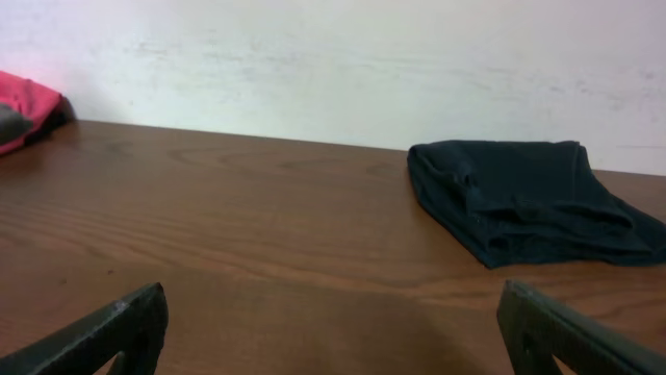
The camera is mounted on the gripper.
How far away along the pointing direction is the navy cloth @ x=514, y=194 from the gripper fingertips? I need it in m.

0.320 m

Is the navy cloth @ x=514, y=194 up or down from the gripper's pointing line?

Down

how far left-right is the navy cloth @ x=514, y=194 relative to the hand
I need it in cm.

Right 23.6 cm

